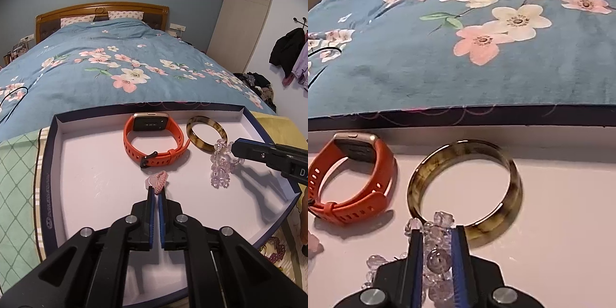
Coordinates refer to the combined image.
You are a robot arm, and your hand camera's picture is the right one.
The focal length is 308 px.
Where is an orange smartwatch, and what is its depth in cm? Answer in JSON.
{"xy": [377, 177], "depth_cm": 17.8}
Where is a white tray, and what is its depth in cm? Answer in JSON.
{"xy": [606, 217], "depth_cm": 12.8}
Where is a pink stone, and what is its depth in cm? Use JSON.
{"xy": [309, 242], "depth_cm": 18.2}
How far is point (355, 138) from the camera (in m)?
0.20
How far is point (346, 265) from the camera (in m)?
0.17
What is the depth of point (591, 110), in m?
0.14
